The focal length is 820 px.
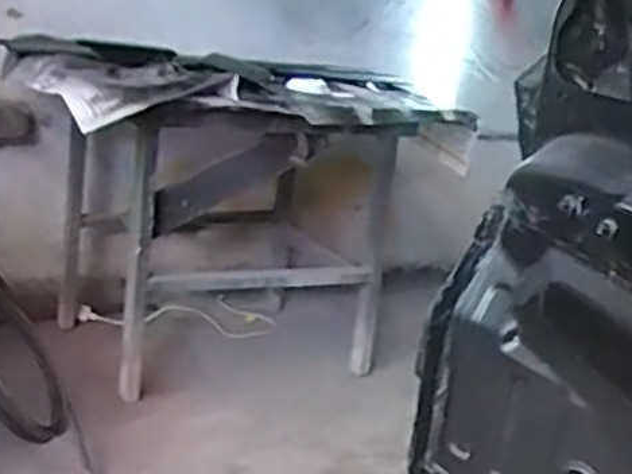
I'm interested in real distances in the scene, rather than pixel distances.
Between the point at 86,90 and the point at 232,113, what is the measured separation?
26.8 cm

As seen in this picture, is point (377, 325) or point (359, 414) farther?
point (377, 325)

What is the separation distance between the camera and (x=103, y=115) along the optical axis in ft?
4.232

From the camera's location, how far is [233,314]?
85.61 inches

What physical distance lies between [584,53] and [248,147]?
0.945 m

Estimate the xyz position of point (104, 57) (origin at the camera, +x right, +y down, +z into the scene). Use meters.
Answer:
(-0.387, -0.329, 1.504)

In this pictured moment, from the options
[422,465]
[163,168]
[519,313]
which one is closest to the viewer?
[519,313]

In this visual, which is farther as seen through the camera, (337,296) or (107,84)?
(337,296)

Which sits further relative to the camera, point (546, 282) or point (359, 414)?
point (359, 414)

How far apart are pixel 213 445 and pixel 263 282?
0.359 m

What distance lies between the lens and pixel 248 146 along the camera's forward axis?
1581 mm

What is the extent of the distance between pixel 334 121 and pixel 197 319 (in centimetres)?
71.1

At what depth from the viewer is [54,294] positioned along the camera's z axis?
192.6 centimetres

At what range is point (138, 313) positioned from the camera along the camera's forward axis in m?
1.648

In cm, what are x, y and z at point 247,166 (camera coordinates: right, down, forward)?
(-13.6, -14.0, 163.0)

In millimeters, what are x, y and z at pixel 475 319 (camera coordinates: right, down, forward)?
(137, 72, 708)

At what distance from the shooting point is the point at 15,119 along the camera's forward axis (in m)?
1.786

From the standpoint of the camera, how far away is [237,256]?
230.9 cm

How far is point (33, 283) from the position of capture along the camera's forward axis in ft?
6.490

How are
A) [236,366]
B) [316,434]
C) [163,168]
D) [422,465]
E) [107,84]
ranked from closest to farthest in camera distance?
[422,465]
[107,84]
[163,168]
[316,434]
[236,366]

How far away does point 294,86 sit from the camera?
1736mm

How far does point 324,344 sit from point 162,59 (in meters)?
0.797

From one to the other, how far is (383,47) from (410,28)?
101 millimetres
